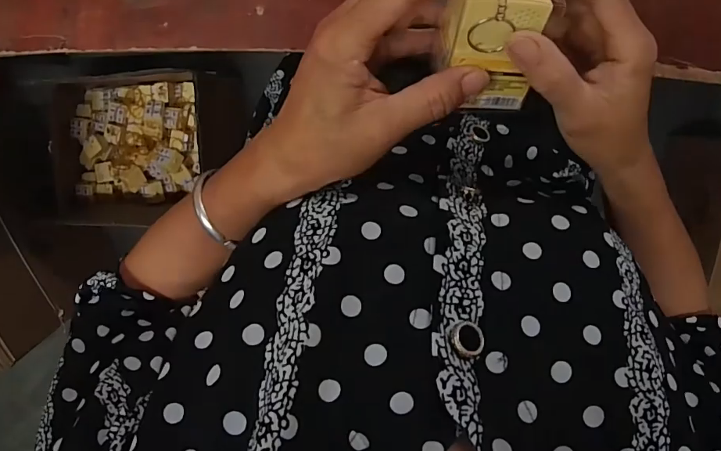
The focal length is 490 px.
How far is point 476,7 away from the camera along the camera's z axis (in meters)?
0.201

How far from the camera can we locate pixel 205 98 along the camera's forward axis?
74.3 centimetres

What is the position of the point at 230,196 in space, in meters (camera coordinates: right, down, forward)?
(-0.080, -0.016, 0.291)

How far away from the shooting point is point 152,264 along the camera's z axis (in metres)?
0.342

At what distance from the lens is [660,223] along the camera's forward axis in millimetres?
294

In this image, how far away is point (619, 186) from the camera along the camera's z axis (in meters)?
0.275

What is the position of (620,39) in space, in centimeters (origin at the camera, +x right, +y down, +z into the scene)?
(12.8, -8.8, 20.1)

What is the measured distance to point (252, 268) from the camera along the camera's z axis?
0.251m

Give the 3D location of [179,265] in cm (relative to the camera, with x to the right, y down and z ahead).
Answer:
(-13.0, 3.3, 33.4)

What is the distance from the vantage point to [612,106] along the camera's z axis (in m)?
0.224

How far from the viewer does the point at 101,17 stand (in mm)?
381

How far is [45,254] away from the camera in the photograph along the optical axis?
750 mm
